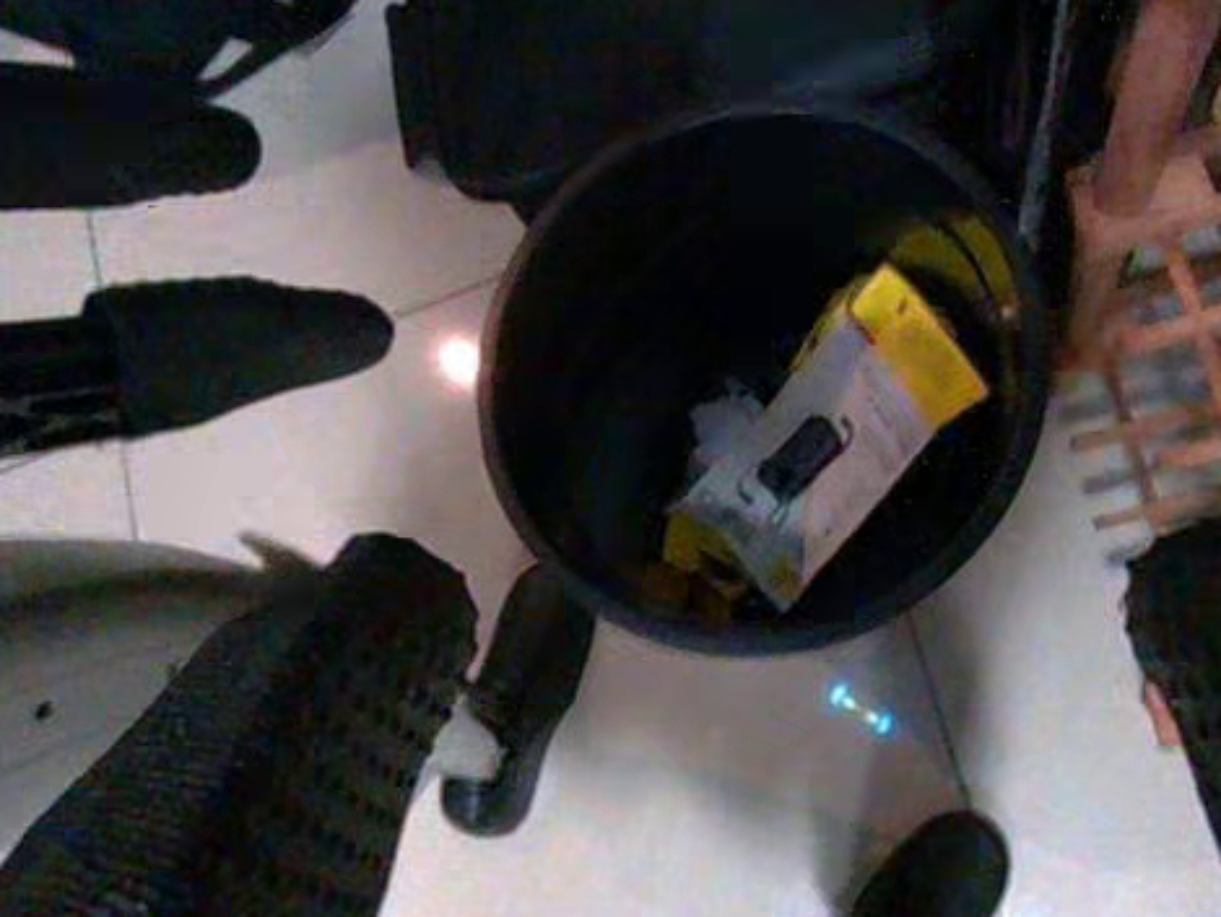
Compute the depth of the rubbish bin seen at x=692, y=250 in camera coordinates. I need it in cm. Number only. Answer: 55.6
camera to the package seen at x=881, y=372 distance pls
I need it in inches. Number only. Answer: 22.4
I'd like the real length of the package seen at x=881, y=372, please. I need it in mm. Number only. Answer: 184
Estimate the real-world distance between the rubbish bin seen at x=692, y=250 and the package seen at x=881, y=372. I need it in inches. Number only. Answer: 4.8
